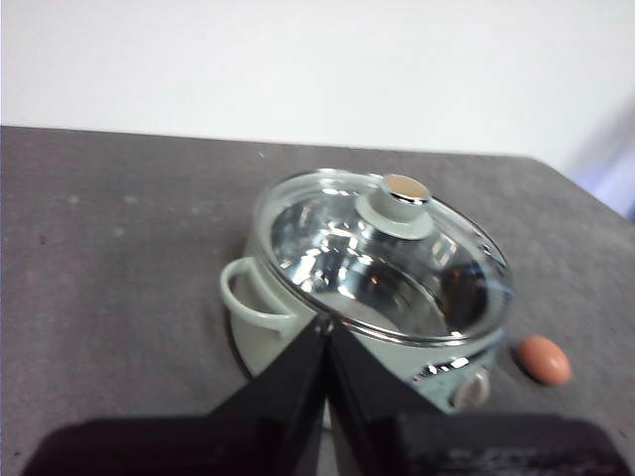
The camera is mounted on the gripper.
Prompt: Should the robot shift its gripper right or left to make more space between the gripper and the lid seen at column 360, row 255?
Response: Left.

Prompt: Is the gripper to the left or right of the egg seen at column 543, row 359 in the image?
Response: Left.

Prompt: Would the fingertips stop short of the lid seen at column 360, row 255 with the gripper advancing 55 cm? Yes or no?
Response: No.

Prompt: Up or down: where is the lid seen at column 360, row 255 in the image relative to the egg seen at column 543, row 359?
Response: Up.

